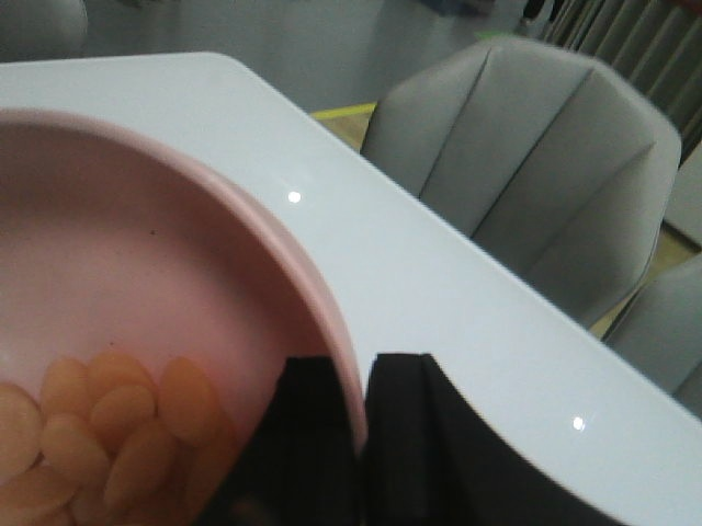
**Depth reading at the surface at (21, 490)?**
14.6 cm

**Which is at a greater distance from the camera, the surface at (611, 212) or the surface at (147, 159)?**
the surface at (611, 212)

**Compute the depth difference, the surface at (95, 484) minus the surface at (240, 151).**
-50.5 cm

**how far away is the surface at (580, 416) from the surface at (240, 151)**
46.5 cm

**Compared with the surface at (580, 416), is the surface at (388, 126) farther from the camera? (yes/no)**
yes

